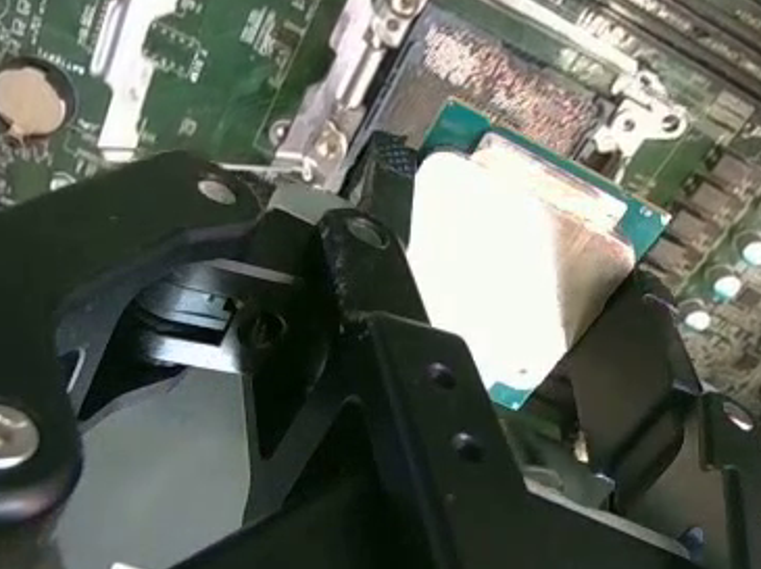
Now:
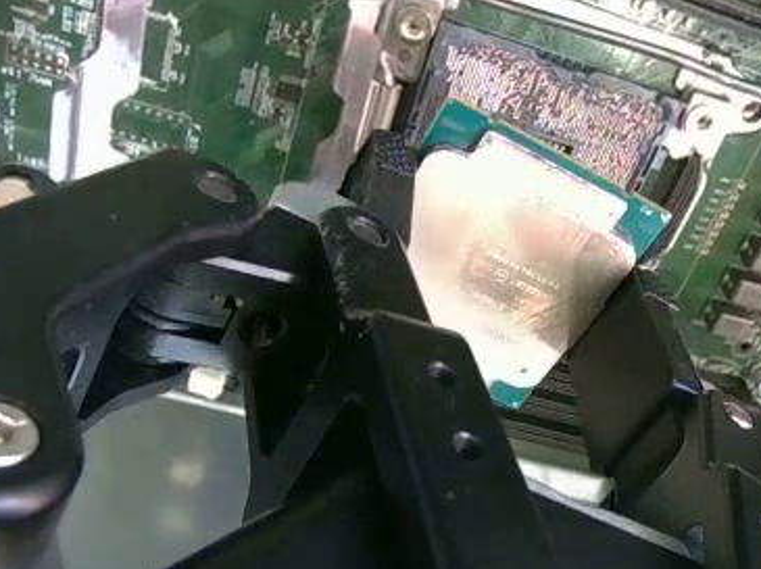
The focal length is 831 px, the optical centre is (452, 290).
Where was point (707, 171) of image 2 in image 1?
[625, 167]
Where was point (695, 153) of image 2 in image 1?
[618, 149]
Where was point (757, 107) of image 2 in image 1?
[675, 120]
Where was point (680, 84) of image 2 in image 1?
[615, 90]
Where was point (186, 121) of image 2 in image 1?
[195, 46]
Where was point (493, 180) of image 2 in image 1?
moved
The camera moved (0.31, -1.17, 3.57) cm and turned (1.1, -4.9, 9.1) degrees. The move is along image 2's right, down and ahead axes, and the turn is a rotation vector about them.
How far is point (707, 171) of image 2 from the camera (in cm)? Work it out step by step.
In image 1: (625, 167)
Lens distortion: small
Corrected for the turn = (625, 167) rotated by (-1.1, 4.9, -9.1) degrees = (679, 149)
Disparity in x = 679 - 707 = -28 px
Pixels from centre = 679 - 452 = 227 px
Depth = (focal length * move right - pixels from centre * move ahead) / disparity = (831 * 0.31 - 227 * 3.57) / (-28) = (257.61 - 810.39) / (-28) = -552.78 / (-28) = 19.7 cm
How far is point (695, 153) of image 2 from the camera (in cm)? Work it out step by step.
In image 1: (618, 149)
Lens distortion: small
Corrected for the turn = (618, 149) rotated by (-1.1, 4.9, -9.1) degrees = (669, 132)
Disparity in x = 669 - 695 = -26 px
Pixels from centre = 669 - 452 = 217 px
Depth = (focal length * move right - pixels from centre * move ahead) / disparity = (831 * 0.31 - 217 * 3.57) / (-26) = (257.61 - 774.69) / (-26) = -517.08 / (-26) = 19.9 cm
